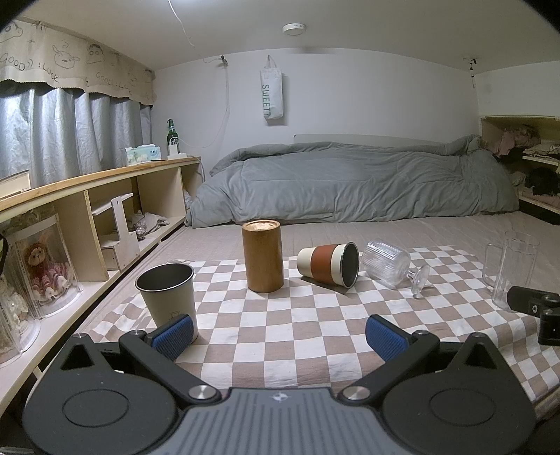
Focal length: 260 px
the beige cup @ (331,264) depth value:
44.8 cm
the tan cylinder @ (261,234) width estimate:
6.7 cm
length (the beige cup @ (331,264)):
12.1 cm
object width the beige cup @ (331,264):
7.0 cm
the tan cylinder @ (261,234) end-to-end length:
13.1 cm
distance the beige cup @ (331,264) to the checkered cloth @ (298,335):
14.7 cm
